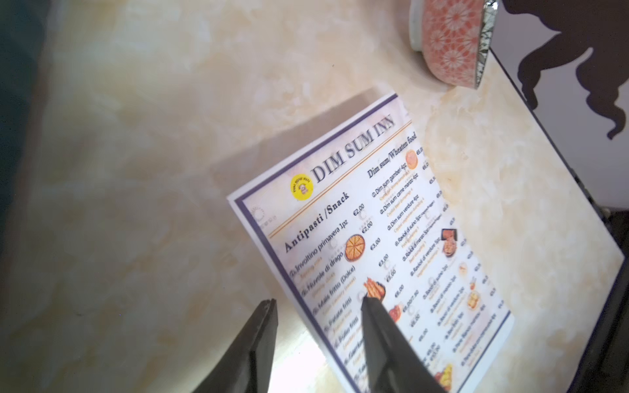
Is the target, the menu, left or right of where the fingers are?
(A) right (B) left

(A)

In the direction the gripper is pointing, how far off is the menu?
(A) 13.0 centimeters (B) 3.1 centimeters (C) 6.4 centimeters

(C)

